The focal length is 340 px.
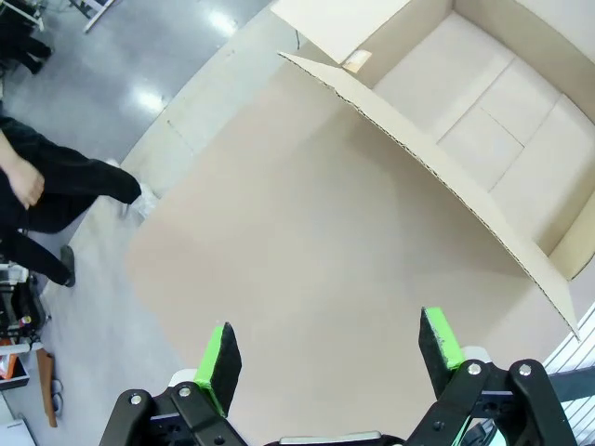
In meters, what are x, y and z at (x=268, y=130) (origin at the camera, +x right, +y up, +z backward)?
(-0.042, 0.148, -0.502)

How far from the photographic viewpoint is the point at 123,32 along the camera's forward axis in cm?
193.5

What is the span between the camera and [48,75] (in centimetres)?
224.6

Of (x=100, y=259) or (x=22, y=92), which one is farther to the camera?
(x=22, y=92)

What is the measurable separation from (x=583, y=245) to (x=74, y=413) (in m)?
2.750

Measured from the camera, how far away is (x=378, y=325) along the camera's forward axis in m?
0.425

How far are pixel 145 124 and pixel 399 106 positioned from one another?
1.673m

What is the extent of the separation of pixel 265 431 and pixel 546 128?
0.617 meters

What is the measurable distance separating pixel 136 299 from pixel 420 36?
171.8 cm

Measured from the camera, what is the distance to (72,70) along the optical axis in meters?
2.103

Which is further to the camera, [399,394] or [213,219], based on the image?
[213,219]

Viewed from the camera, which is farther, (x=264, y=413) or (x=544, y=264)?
(x=264, y=413)

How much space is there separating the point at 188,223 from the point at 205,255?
63mm

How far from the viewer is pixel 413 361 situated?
0.406 m

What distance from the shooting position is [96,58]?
2.003 meters

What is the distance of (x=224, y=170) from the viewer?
519 mm

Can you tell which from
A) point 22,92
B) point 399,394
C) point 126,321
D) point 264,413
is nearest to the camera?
point 399,394

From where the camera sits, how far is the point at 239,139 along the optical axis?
0.516m

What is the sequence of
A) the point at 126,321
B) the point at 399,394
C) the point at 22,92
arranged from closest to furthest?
the point at 399,394
the point at 126,321
the point at 22,92

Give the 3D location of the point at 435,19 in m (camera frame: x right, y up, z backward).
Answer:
(0.214, 0.317, -0.413)

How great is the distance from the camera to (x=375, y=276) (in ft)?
1.422

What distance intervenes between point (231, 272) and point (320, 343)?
168 millimetres

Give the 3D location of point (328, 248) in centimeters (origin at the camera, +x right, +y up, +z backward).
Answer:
(4.5, -3.0, -45.7)
